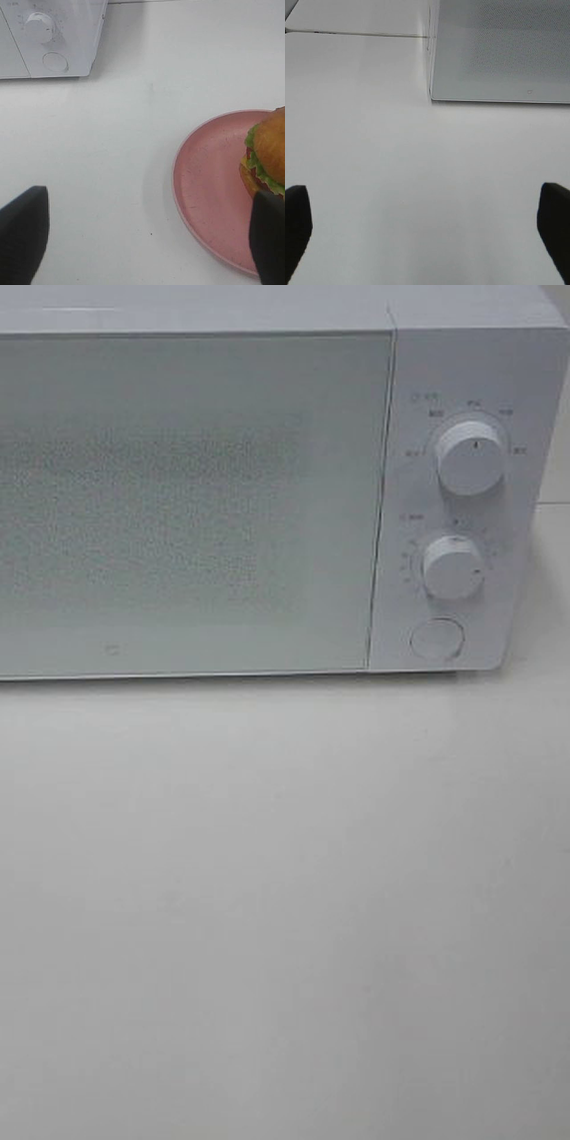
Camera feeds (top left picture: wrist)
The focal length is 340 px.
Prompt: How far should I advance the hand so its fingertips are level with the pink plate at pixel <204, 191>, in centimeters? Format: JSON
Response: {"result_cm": 24.1}

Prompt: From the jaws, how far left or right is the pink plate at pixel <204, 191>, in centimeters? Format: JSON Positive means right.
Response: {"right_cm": 6.4}

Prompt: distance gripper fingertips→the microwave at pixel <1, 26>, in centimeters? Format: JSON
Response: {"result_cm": 43.7}

